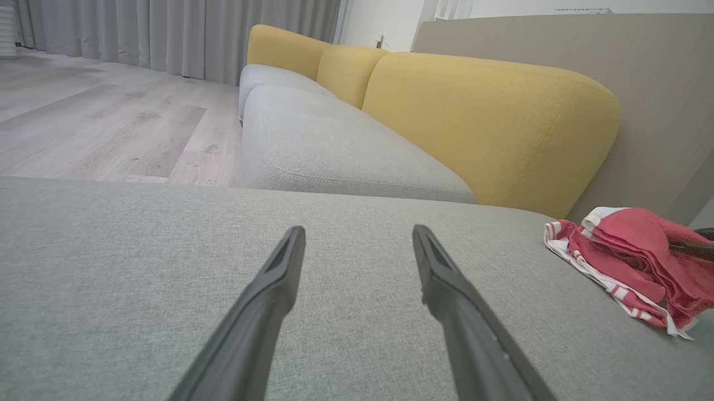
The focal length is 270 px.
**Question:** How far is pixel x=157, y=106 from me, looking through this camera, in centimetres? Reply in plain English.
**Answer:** Seen from the camera, pixel x=157, y=106 lies at a depth of 171.0 centimetres.

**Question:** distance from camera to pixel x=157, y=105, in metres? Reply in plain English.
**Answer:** The range from the camera to pixel x=157, y=105 is 1.730 metres.

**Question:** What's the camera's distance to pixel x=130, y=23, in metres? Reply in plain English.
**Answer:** Pixel x=130, y=23 appears at a camera distance of 2.518 metres.

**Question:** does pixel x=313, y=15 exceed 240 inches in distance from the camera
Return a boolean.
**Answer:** false

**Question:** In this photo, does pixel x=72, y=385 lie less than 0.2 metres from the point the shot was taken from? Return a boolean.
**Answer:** true

